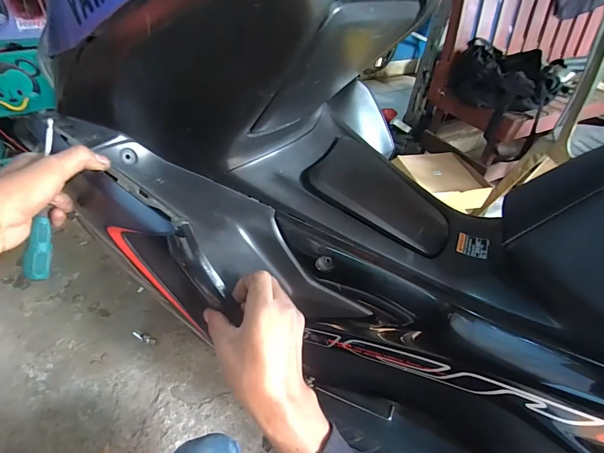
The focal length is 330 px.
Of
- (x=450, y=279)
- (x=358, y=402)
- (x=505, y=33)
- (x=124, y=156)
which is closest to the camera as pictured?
(x=124, y=156)

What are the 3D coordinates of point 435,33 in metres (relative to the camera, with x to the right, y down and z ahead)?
(0.522, -0.757, 1.341)

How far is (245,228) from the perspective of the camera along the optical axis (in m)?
0.388

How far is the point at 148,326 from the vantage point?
91.9 centimetres

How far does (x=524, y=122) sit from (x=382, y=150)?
32.98 inches

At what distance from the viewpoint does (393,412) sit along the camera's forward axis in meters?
0.558

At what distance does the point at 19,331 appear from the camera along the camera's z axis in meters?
0.879

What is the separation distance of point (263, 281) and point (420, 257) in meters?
0.229

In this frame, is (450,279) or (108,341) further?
(108,341)

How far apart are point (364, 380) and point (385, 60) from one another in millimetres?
2062

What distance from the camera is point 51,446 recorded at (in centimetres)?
70.0

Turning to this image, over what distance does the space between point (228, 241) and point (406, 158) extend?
1112 mm

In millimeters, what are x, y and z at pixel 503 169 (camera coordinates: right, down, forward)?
(749, -212, 1264)

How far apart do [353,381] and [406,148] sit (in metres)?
1.122

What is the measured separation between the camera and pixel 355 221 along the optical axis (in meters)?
0.418

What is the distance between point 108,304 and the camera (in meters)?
0.971

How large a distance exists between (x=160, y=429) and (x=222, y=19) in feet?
2.837

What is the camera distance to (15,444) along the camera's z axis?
687mm

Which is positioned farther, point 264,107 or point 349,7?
point 264,107

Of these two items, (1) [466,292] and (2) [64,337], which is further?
(2) [64,337]

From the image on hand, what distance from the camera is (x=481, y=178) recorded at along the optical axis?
1.324 m

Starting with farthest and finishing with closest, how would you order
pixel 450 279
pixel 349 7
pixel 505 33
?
pixel 505 33 → pixel 450 279 → pixel 349 7

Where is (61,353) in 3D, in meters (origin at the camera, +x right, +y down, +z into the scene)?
(-0.665, 0.351, 0.853)
